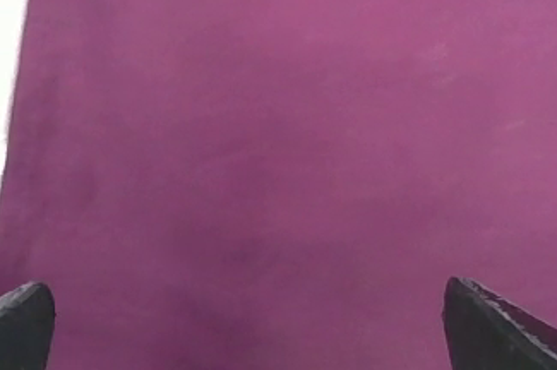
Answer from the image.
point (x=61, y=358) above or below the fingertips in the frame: below
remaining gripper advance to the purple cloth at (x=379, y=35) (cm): 9.8
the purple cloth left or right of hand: right
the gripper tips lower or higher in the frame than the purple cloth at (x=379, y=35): lower
